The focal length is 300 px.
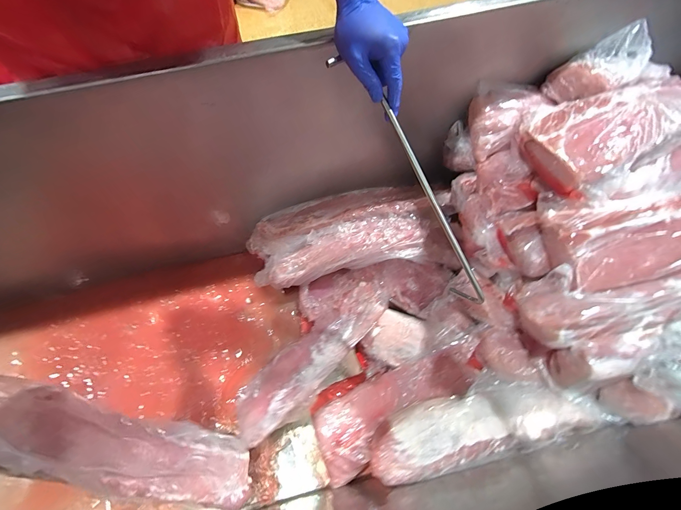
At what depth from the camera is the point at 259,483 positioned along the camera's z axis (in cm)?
63.1

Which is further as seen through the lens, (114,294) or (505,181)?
(114,294)

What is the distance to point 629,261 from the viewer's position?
0.429 m

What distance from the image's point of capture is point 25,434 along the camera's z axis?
40.2 centimetres

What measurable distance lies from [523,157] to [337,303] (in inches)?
19.41

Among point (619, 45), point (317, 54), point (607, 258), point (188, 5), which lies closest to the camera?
point (188, 5)

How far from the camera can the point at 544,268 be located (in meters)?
0.500

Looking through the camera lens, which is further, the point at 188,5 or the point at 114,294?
the point at 114,294

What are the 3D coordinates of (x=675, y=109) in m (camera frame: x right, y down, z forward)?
(0.485, -0.211, 0.432)

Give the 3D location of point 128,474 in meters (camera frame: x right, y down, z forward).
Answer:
(-0.353, 0.367, 0.498)

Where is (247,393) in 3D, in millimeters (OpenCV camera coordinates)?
(-212, 317, 683)

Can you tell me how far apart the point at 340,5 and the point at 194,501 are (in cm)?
81.9

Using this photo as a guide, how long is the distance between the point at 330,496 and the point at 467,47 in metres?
0.950

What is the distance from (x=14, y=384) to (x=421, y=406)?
2.086ft

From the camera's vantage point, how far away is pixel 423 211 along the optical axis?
0.749 meters

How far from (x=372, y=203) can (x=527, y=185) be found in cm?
32.6

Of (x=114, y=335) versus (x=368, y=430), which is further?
(x=114, y=335)

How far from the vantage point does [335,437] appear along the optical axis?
650 mm

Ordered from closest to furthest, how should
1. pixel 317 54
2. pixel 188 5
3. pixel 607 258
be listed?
pixel 188 5
pixel 607 258
pixel 317 54

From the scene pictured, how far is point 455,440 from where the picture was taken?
0.528 m

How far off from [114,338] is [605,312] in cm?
102.5

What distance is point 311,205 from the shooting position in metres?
0.754

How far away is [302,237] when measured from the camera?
736 mm
